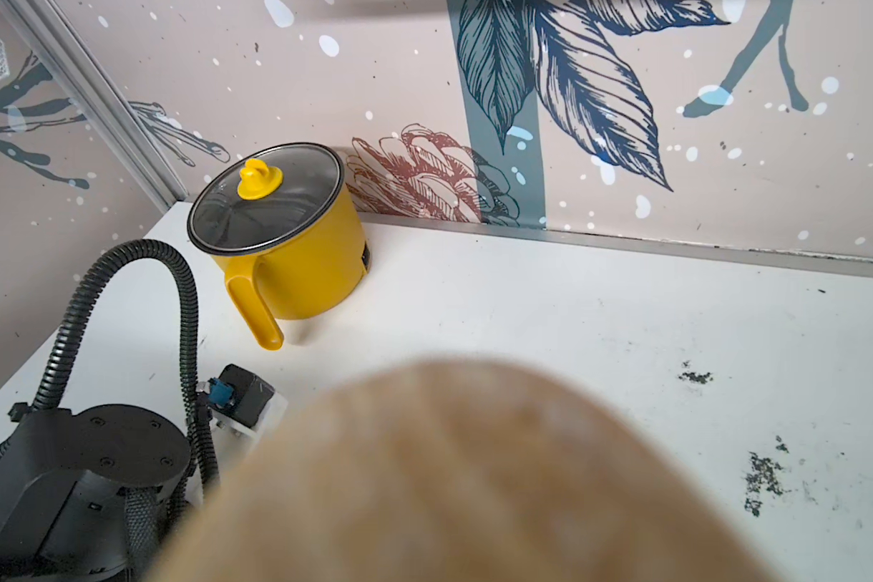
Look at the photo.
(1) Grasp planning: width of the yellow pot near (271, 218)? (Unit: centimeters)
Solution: I'd say 14.6 centimeters.
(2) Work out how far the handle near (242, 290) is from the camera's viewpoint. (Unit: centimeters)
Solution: I'd say 46.4 centimeters.
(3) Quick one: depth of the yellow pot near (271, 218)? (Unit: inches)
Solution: It's about 19.1 inches away.
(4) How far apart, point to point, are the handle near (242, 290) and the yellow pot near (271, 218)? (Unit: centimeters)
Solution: Approximately 7.3 centimeters.
